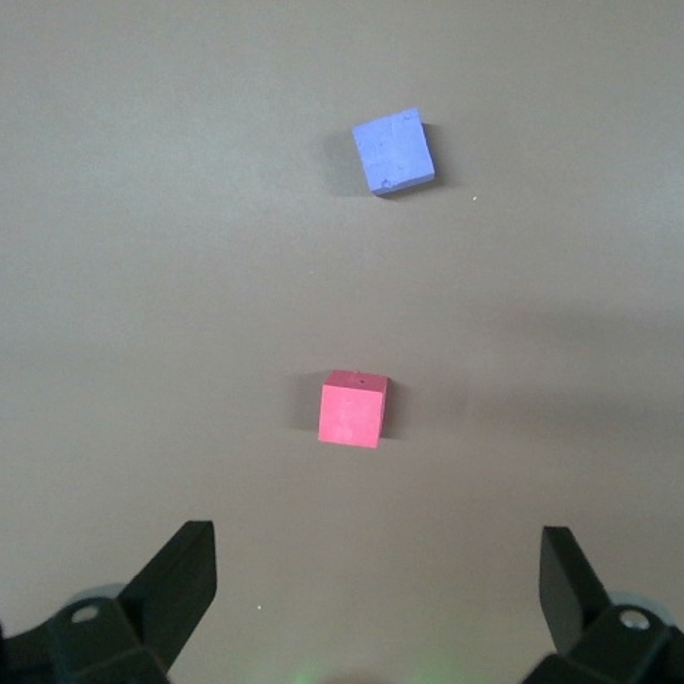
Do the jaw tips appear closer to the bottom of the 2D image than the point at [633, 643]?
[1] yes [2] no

[2]

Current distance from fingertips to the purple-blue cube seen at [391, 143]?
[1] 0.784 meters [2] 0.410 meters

[2]

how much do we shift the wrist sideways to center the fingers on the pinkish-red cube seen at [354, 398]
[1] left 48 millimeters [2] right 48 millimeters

[1]

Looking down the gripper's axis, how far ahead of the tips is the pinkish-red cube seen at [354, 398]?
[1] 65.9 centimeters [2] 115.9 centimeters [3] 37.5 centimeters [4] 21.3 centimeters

[3]

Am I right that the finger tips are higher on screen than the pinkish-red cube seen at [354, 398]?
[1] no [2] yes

[1]

